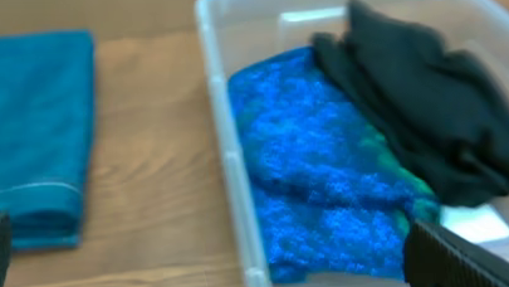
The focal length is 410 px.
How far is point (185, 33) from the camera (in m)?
0.629
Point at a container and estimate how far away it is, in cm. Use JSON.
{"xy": [260, 18], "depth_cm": 45.3}
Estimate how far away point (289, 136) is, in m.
0.354
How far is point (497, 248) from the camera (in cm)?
33.6
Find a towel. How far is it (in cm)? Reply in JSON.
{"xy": [342, 200], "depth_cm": 32.0}
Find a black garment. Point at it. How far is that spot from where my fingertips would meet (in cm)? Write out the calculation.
Where the fingertips would meet: pixel (201, 232), depth ≈ 9.5 cm
Black garment: pixel (422, 88), depth ≈ 35.6 cm
Ahead = object depth − fingertip depth = 35.6 − 9.5 = 26.1 cm
Right of the fingertips ≈ 19.1 cm
Down from the fingertips ≈ -3.3 cm
Distance = √(ahead² + right² + down²) = √(26.1² + 19.1² + (-3.3)²) = 32.5 cm
